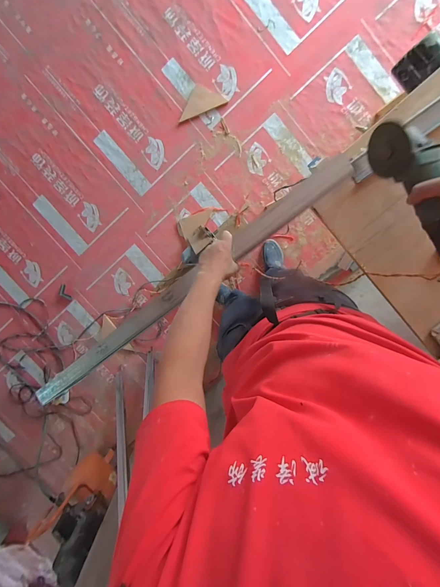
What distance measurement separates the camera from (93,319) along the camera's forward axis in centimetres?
166.2

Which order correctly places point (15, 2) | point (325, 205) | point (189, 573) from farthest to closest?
point (15, 2)
point (325, 205)
point (189, 573)

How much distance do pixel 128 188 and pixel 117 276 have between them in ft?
1.75

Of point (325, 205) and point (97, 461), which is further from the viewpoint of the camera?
point (97, 461)

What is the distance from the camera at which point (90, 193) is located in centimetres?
144.3

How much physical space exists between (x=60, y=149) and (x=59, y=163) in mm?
78

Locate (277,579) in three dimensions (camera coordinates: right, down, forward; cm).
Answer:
(3.5, 17.5, 17.9)

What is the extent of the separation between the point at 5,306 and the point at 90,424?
3.365 ft

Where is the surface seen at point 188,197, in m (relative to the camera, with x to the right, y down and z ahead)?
(-0.186, -0.560, 1.439)

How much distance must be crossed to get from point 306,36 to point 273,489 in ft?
6.00

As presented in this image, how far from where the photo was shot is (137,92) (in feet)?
4.21

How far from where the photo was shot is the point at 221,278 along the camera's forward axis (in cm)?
57.6

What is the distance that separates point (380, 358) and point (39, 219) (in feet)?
5.81

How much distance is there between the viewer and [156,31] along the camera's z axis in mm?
1209

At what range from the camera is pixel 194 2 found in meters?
1.18

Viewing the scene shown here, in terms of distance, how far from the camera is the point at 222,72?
4.158 feet

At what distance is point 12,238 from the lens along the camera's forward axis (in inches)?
59.89

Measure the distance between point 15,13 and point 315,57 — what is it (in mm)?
1524

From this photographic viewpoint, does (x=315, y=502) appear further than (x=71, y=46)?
No

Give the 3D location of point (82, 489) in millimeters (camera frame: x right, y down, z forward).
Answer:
(-782, 1092, 1529)

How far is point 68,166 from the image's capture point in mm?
1387

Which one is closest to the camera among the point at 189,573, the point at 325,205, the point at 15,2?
the point at 189,573

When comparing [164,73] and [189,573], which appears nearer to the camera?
[189,573]
